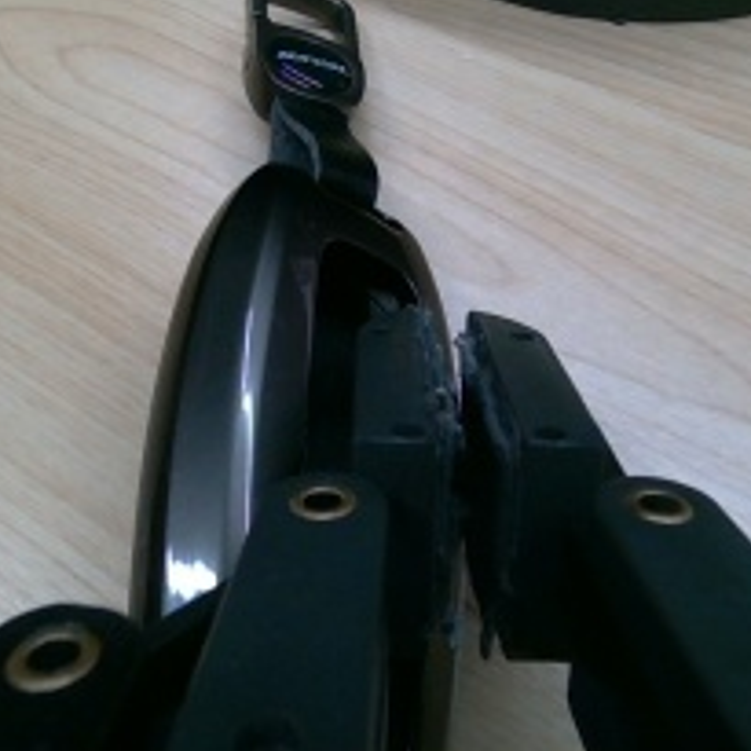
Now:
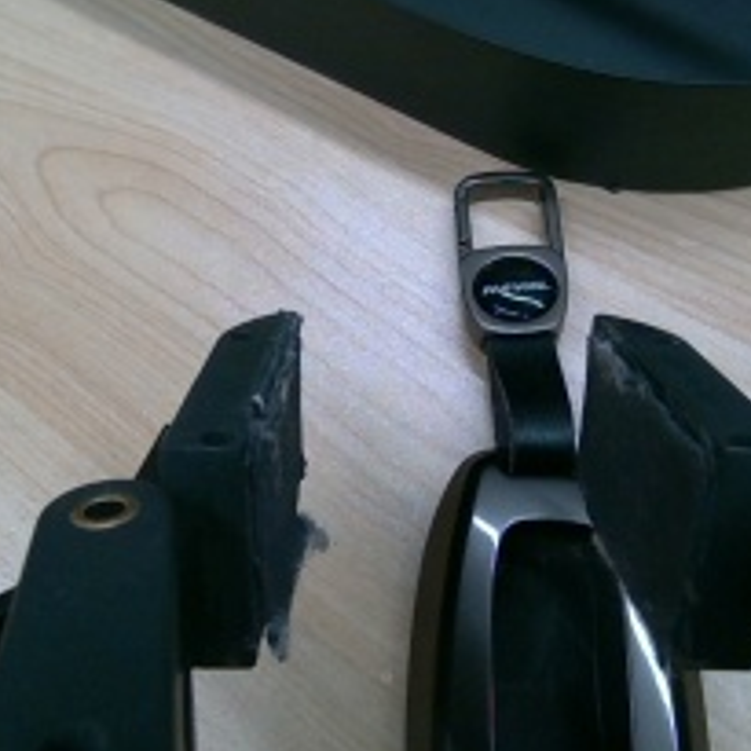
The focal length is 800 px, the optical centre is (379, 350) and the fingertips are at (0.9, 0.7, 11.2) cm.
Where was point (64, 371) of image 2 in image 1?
[30, 226]
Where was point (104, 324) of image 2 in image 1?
[75, 176]
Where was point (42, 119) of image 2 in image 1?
out of view
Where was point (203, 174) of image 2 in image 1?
[174, 26]
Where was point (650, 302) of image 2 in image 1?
[671, 126]
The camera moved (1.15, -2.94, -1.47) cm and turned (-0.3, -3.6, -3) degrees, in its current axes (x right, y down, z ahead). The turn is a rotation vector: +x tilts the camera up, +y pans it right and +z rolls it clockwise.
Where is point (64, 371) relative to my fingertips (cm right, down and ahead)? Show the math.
Same point in image 1: (30, 226)
Lens distortion: small
With the camera's turn undone = (30, 226) rotated by (0.3, 3.6, 3) degrees = (95, 208)
Parallax in y = 208 - 371 = -163 px
Pixels from centre = 208 - 350 = -142 px
Depth = (focal length * move down - pixels from centre * move ahead) / parallax = (800 * (-2.94) - (-142) * (-1.47)) / (-163) = (-2352 - 208.74) / (-163) = -2560.74 / (-163) = 15.7 cm
Right of the camera = (x - centre x) * depth / focal length = (64 - 379) * 15.7 / 800 = -6.2 cm
Down from the camera = (y - centre y) * depth / focal length = (371 - 350) * 15.7 / 800 = 0.4 cm
From the fingertips = (right, down, depth) - fingertips = (-6.2, 0.4, 15.7) - (0.9, 0.7, 11.2) = (-7.1, -0.3, 4.5) cm
Between the fingers? no
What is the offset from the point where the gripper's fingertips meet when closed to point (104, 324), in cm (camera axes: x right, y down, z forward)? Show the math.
Same point in image 1: (75, 176)
Lens distortion: small
With the camera's turn undone = (75, 176) rotated by (0.3, 3.6, 3) degrees = (140, 161)
Parallax in y = 161 - 324 = -163 px
Pixels from centre = 161 - 350 = -189 px
Depth = (focal length * move down - pixels from centre * move ahead) / parallax = (800 * (-2.94) - (-189) * (-1.47)) / (-163) = (-2352 - 277.83) / (-163) = -2629.83 / (-163) = 16.1 cm
Right of the camera = (x - centre x) * depth / focal length = (104 - 379) * 16.1 / 800 = -5.5 cm
Down from the camera = (y - centre y) * depth / focal length = (324 - 350) * 16.1 / 800 = -0.5 cm
From the fingertips = (right, down, depth) - fingertips = (-5.5, -0.5, 16.1) - (0.9, 0.7, 11.2) = (-6.4, -1.2, 4.9) cm
Between the fingers? no
